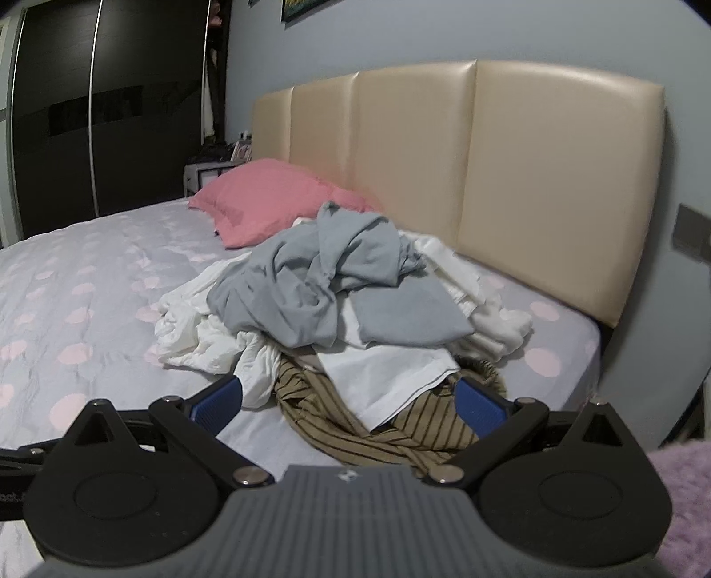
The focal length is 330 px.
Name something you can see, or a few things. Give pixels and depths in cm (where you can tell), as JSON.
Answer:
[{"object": "beige headboard", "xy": [489, 169], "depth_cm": 72.7}, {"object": "brown striped garment", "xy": [358, 444], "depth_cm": 31.7}, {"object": "grey garment", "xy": [329, 285], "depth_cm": 40.9}, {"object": "bed", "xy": [80, 289], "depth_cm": 61.4}, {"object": "purple sleeve", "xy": [685, 498]}, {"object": "pink pillow", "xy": [271, 200], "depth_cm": 97.0}]

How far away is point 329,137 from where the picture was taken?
1.152 m

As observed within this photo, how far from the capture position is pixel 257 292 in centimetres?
40.0

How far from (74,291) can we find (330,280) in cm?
67.2

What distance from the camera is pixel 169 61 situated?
1.727m

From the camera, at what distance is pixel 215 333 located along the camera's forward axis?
0.441 metres

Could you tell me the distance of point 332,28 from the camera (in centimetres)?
109.1

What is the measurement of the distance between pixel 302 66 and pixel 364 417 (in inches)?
64.02

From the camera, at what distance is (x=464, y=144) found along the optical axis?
2.488 feet

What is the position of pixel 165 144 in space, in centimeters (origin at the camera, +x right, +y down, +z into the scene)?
(-138.8, -115.9, 200.5)

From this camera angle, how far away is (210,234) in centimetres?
99.4

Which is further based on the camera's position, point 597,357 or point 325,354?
point 597,357

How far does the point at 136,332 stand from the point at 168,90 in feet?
7.611

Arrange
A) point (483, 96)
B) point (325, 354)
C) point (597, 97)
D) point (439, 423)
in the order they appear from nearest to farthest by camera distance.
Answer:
1. point (439, 423)
2. point (325, 354)
3. point (597, 97)
4. point (483, 96)

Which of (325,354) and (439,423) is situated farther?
(325,354)

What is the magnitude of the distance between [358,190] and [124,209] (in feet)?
6.349

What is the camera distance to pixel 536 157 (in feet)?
2.036

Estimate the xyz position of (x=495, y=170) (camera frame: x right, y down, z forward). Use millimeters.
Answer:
(350, -314, 716)
